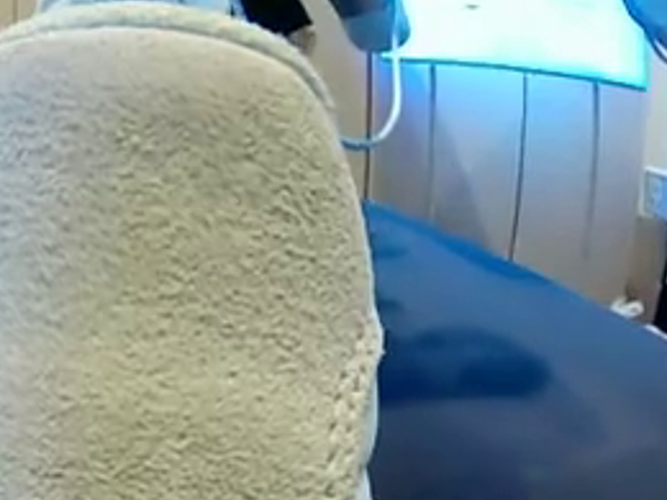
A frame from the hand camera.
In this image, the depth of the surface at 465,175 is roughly 247 cm.
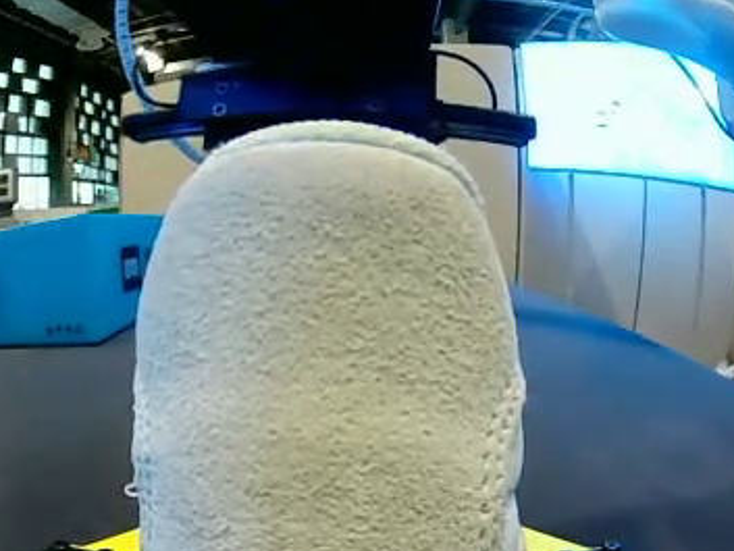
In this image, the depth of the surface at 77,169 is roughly 580 cm.
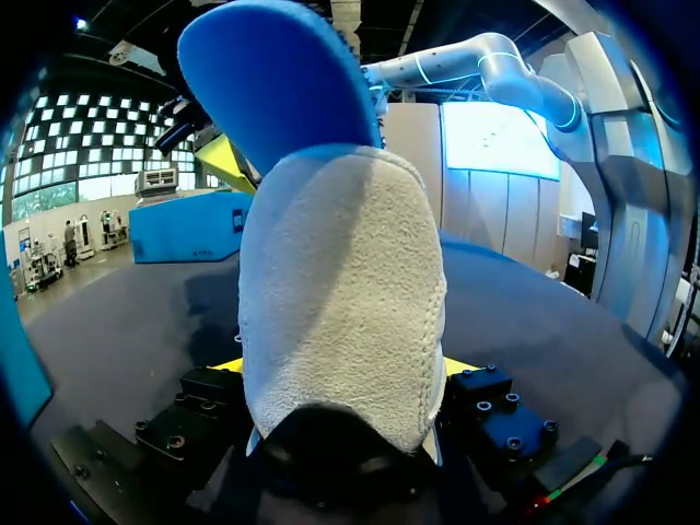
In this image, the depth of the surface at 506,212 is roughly 199 cm.
